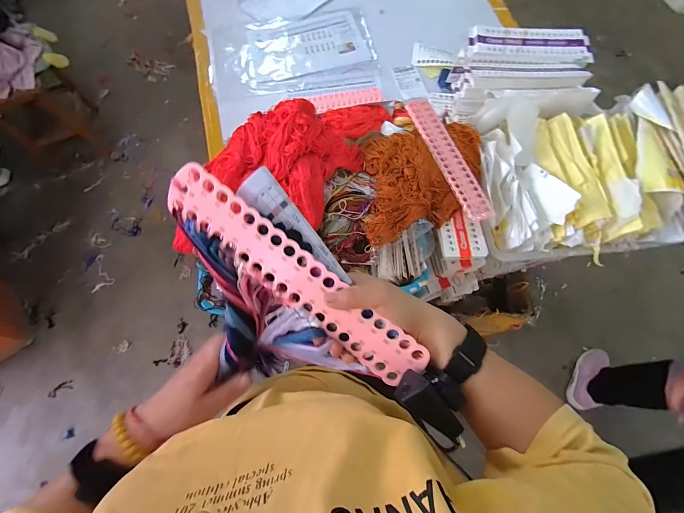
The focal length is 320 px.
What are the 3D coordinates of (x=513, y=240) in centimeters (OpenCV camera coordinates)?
(35.5, -3.4, 66.9)

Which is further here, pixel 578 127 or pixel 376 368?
pixel 578 127

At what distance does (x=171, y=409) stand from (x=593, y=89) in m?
0.973

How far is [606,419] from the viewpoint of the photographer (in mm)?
1286

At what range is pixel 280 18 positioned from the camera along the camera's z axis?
105.8 centimetres

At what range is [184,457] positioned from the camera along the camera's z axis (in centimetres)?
25.4

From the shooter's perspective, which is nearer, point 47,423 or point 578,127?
point 578,127

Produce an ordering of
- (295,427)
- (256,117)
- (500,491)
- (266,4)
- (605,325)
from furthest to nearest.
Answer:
(605,325) → (266,4) → (256,117) → (295,427) → (500,491)

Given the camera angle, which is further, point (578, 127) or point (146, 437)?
point (578, 127)

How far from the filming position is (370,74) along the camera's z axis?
978mm

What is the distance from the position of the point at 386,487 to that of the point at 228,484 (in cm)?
10.9

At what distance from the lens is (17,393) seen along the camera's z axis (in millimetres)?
1215

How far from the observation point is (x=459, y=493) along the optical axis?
0.718 ft

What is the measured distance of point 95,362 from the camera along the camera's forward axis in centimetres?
129.9

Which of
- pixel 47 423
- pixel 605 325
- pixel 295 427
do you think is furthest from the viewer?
pixel 605 325

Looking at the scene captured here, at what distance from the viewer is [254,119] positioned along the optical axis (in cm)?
65.4

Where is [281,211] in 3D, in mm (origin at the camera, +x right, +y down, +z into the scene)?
(-59, -43, 311)

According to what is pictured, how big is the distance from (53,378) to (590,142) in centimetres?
189.6

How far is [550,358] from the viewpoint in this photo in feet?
4.978

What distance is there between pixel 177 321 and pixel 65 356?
1.372 ft

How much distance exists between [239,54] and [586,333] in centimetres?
209.8

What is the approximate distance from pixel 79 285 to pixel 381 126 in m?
1.442

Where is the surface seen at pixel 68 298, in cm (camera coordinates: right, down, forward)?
(-116.9, 17.8, 137.5)
